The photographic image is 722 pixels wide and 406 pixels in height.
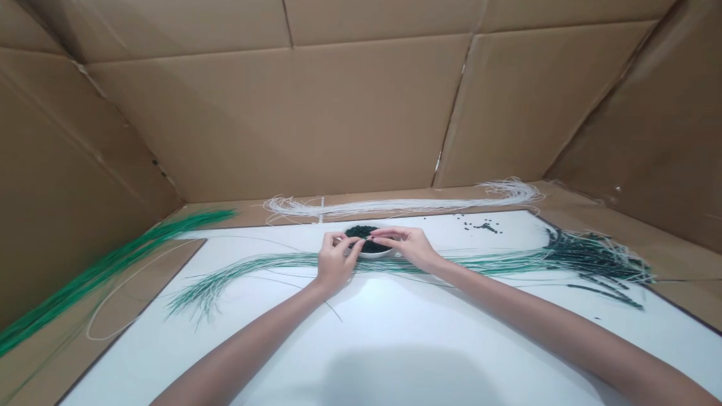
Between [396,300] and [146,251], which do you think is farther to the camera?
[146,251]

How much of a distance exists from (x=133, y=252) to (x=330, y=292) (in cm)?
45.6

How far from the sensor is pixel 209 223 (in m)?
0.492

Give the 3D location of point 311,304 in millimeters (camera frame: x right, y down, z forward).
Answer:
(-72, 195, 276)

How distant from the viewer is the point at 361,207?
1.837 ft

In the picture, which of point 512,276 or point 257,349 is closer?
point 257,349

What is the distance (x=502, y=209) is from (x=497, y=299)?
1.206 ft

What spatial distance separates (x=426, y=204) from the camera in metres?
0.564

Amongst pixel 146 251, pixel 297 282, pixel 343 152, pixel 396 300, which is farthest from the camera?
pixel 343 152

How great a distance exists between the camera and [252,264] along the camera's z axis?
1.190 feet

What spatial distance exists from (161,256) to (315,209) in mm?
361

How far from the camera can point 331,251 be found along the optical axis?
303mm

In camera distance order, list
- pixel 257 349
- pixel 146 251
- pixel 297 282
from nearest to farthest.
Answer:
pixel 257 349 → pixel 297 282 → pixel 146 251

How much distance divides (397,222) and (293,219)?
0.867 ft

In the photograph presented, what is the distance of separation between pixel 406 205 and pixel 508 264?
0.268 meters

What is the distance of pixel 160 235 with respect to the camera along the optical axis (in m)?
0.443

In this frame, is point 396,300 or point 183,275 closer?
point 396,300

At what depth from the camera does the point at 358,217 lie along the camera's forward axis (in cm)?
52.1

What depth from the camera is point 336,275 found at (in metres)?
0.298

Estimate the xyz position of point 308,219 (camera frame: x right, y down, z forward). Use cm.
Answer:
(-13.7, 5.8, 51.0)

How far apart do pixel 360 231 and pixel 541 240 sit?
0.357 meters

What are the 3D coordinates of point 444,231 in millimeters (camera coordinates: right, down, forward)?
(183, 84, 465)

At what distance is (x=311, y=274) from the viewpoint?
1.160ft
